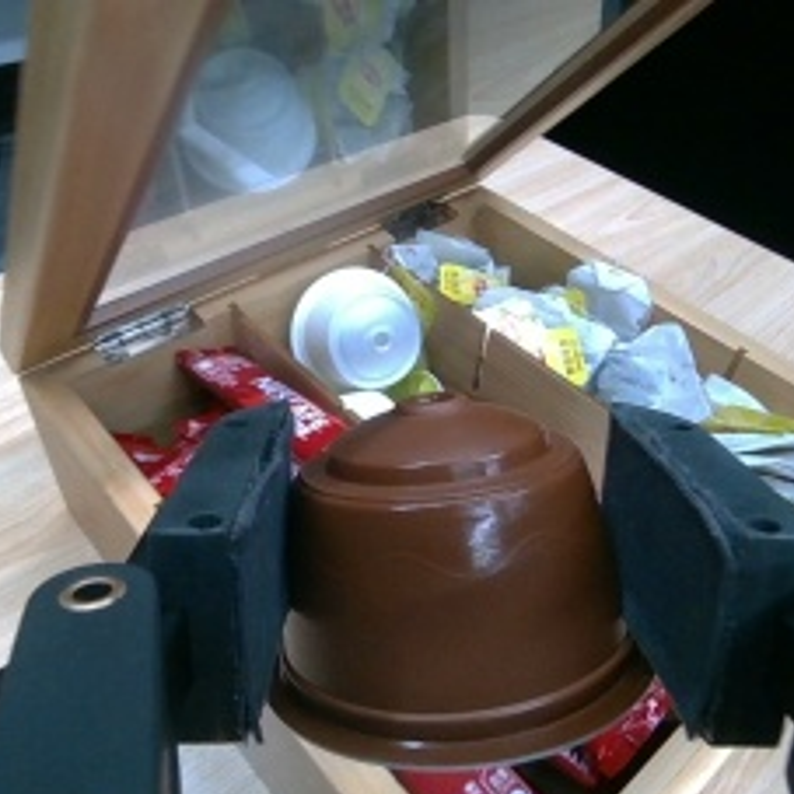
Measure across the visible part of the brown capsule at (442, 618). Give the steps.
Actual size: about 3.8 cm
Endpoints: (380, 417), (487, 764)
Size in pixels = sqrt((487 - 380)^2 + (764 - 417)^2) = 363 px
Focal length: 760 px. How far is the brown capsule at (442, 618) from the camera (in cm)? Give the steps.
Distance from the camera = focal length * actual size / size in pixels = 760 * 3.8 / 363 = 8.0 cm
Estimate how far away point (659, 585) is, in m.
0.077
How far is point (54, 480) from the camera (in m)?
0.321
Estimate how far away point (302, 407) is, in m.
0.255
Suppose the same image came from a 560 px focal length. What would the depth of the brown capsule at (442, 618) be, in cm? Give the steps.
Distance from the camera = focal length * actual size / size in pixels = 560 * 3.8 / 363 = 5.9 cm
